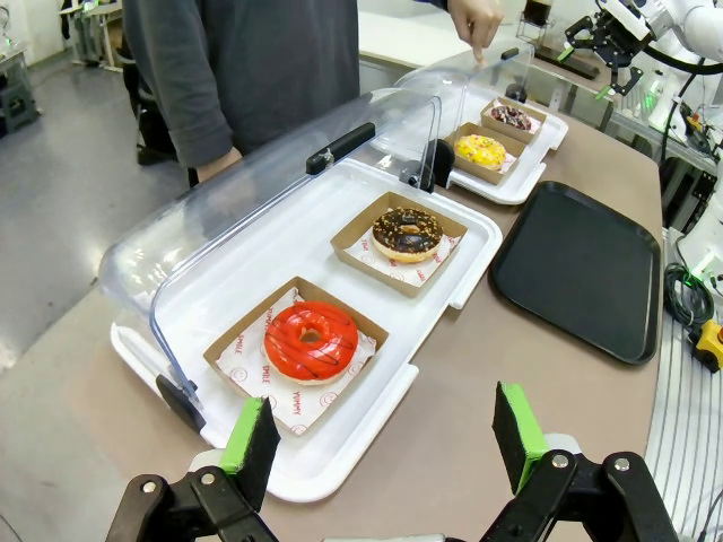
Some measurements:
Under 20 cm from the camera, the red donut at (x=311, y=338)? Return a boolean.
false
Distance, pixel (x=116, y=95) to the red donut at (x=311, y=338), in centimeters? No need to be exact.
357
Give an estimate of the distance between pixel (x=133, y=335) and pixel (x=15, y=339). (Unit: centimeters) No need to be exact.
150
